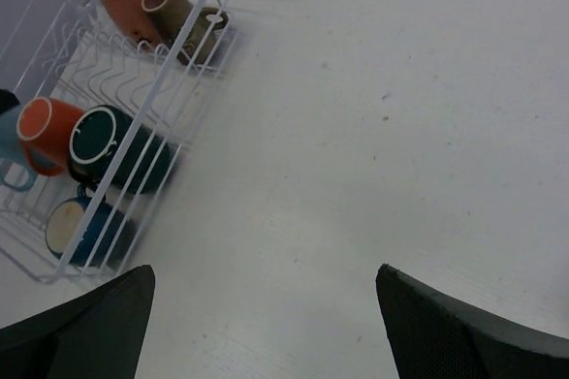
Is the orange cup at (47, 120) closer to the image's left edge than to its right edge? yes
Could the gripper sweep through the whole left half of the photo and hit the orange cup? yes
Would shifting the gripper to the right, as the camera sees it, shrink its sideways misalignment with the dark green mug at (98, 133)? no
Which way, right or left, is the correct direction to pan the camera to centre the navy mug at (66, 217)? left
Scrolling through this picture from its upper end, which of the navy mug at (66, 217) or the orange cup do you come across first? the orange cup
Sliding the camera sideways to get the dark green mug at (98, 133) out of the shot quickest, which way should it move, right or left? right
